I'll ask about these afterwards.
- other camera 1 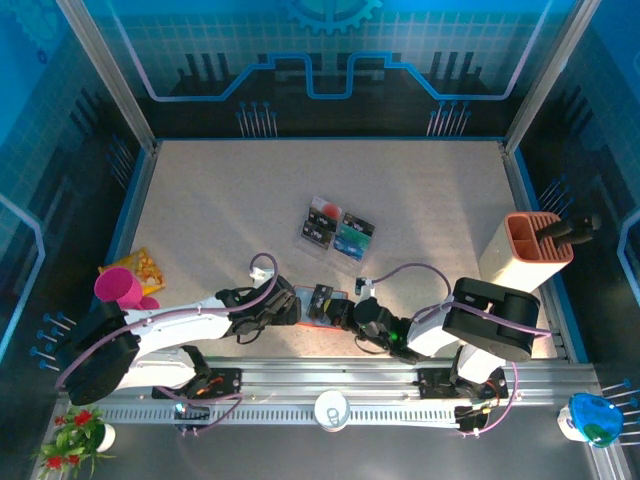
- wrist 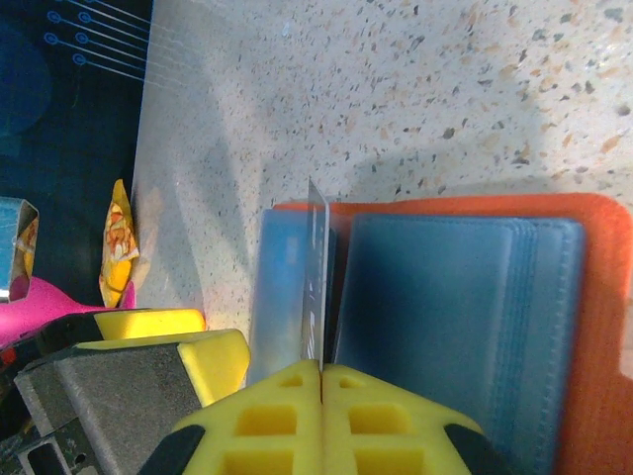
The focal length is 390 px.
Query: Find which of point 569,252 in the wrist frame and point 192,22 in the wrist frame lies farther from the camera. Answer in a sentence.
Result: Of point 569,252 in the wrist frame and point 192,22 in the wrist frame, the more distant from the viewpoint is point 192,22 in the wrist frame.
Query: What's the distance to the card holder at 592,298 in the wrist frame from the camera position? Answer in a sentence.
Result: The range from the camera to the card holder at 592,298 in the wrist frame is 2.9 inches.
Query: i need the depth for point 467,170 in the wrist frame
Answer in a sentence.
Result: The scene depth at point 467,170 in the wrist frame is 4.1 inches.
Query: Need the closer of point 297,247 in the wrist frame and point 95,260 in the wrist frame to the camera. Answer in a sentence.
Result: From the camera's viewpoint, the closer of point 297,247 in the wrist frame and point 95,260 in the wrist frame is point 297,247 in the wrist frame.
